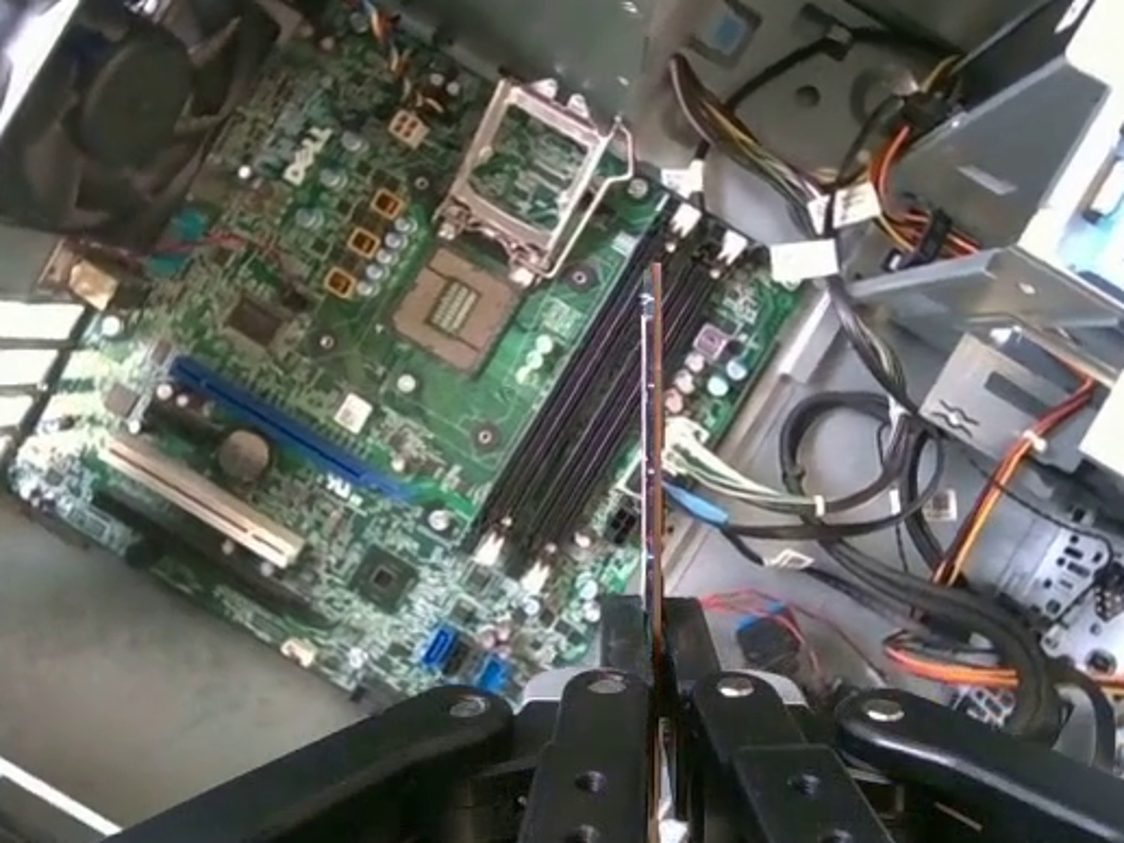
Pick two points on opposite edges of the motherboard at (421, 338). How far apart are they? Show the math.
True size ≈ 24.9 cm
Edges: (248, 632), (562, 101)
Size in pixels = √((562 − 248)² + (632 − 101)²) = 617 px
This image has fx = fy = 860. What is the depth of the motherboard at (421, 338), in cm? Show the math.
Depth = focal length × true size / size in pixels = 860 × 24.9 / 617 = 34.7 cm
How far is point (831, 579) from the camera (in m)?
0.36
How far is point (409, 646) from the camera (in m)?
0.35
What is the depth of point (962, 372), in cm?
30.7
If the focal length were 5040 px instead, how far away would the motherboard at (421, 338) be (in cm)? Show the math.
Depth = focal length × true size / size in pixels = 5040 × 24.9 / 617 = 203.4 cm
